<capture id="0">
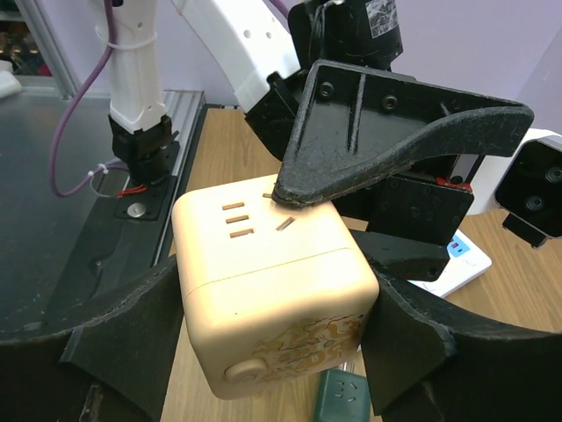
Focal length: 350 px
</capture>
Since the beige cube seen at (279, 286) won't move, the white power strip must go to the left in the image to meet it.
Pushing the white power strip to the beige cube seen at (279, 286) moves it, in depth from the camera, closer
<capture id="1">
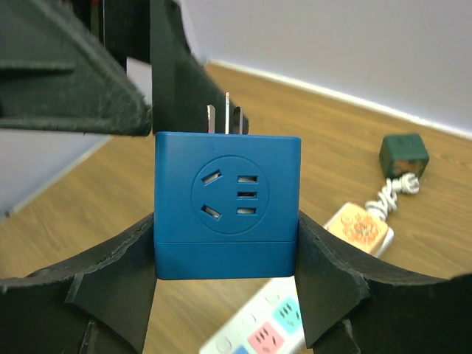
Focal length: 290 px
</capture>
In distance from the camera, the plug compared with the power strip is closer.
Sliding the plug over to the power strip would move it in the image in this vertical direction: down.
